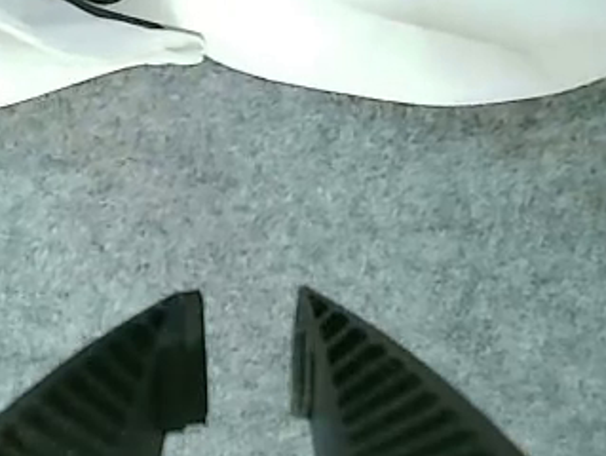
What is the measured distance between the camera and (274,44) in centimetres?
20.5

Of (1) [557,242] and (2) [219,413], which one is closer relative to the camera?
(1) [557,242]

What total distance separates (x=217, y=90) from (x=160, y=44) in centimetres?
3.1

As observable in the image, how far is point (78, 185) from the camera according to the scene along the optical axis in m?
0.240

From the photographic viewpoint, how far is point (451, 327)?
0.247 metres

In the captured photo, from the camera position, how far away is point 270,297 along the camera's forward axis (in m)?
0.247

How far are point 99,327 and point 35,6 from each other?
0.356 ft

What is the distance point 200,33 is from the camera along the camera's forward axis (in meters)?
0.210

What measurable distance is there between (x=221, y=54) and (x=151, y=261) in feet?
0.216

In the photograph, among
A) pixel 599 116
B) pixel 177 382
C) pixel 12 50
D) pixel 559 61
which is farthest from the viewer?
pixel 599 116

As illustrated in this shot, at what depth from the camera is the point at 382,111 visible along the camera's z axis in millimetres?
228

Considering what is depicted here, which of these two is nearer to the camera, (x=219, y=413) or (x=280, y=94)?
(x=280, y=94)

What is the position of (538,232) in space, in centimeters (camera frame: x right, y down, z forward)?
(6.4, 0.1, 23.7)

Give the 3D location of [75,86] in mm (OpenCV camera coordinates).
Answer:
(-63, -39, 231)

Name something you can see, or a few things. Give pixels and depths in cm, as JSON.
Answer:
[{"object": "white shirt", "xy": [466, 0], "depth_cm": 17.9}]

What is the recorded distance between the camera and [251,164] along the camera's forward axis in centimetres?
23.5

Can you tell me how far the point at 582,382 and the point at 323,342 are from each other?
0.148m

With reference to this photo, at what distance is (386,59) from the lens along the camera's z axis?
0.653 feet
